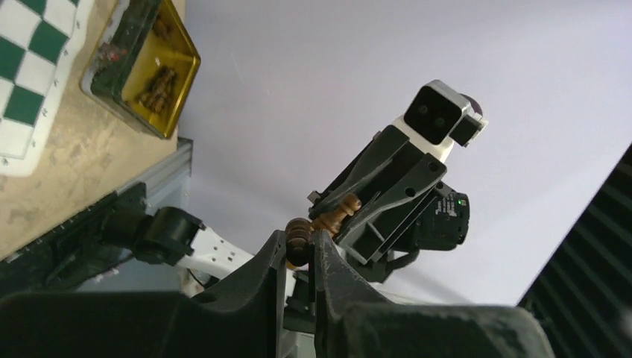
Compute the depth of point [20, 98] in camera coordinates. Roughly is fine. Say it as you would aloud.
Thirteen inches.
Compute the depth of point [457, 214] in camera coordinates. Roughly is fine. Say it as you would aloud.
Thirteen inches.
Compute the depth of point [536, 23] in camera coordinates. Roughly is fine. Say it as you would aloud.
Twenty-four inches.
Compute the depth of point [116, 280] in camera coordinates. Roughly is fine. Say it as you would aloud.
Twenty-three inches.
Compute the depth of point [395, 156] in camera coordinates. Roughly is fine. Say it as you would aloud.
Ten inches.
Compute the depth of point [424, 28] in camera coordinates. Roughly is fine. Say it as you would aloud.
Twenty-four inches.
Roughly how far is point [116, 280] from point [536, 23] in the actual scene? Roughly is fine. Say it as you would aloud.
Thirty-seven inches.
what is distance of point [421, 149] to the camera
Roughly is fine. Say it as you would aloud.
Eleven inches.
